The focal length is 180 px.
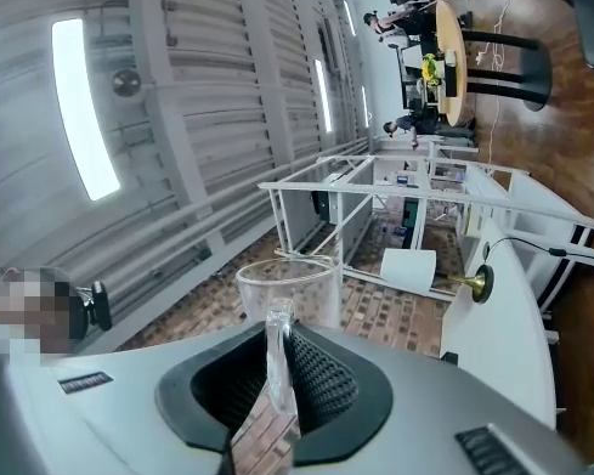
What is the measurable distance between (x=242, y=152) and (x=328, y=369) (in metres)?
2.995

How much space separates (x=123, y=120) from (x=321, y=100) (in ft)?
13.345

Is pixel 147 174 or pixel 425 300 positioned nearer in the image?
pixel 425 300

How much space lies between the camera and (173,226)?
190.7cm

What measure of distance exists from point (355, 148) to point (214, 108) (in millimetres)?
4120

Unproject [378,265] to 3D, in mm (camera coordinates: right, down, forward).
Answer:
(696, 240, 1514)

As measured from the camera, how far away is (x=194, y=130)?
1.886 metres

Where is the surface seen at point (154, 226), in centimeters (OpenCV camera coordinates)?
(-125.6, -8.9, 135.9)

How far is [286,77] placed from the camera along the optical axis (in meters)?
2.859

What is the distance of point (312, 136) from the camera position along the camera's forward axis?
4079 millimetres

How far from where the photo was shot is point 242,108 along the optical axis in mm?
2378

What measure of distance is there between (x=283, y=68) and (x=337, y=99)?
183.4cm

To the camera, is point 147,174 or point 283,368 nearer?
point 283,368

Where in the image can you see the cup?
[287, 293]

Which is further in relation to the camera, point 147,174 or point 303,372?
point 147,174

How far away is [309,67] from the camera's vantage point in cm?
337.4

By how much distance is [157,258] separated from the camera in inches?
56.98

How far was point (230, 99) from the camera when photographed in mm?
2165
